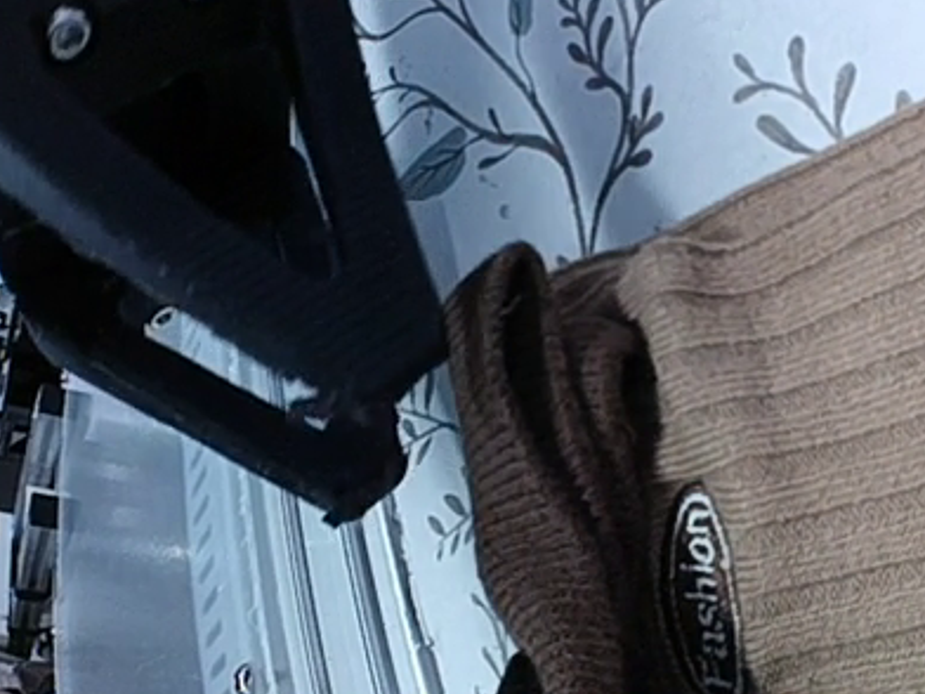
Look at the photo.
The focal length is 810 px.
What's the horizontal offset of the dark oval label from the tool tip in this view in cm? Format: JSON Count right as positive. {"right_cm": 1.4}
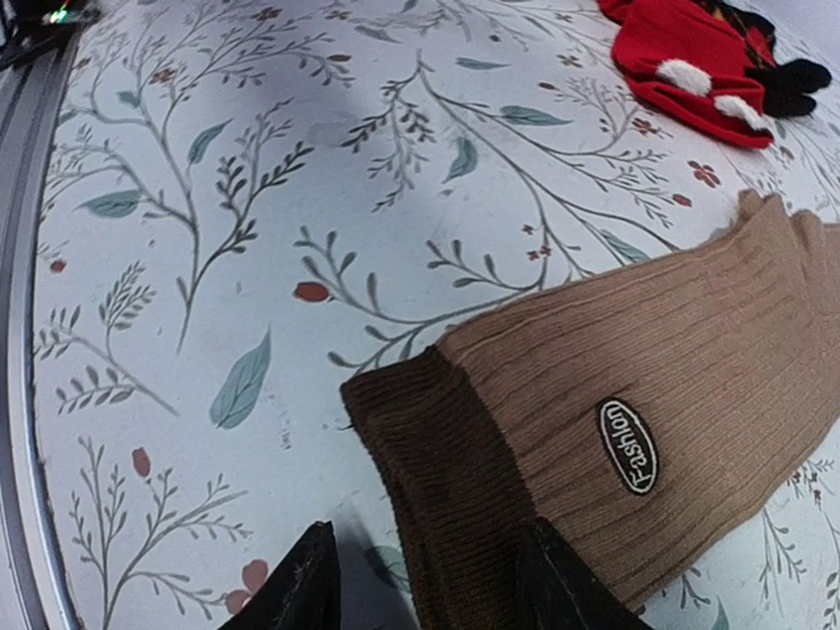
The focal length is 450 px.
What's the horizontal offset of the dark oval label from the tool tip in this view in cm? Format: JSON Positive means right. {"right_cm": 5.2}
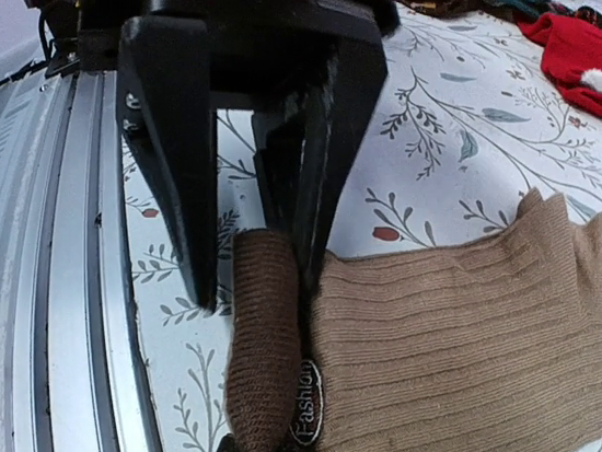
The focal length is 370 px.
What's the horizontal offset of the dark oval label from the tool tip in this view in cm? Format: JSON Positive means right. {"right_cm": 1.4}
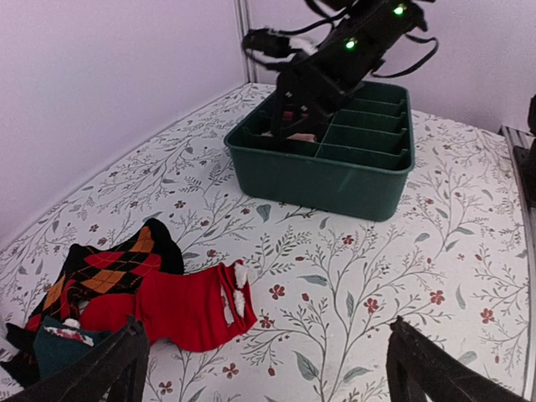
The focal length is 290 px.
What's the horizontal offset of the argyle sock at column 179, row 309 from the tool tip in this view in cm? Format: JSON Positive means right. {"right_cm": -8.4}
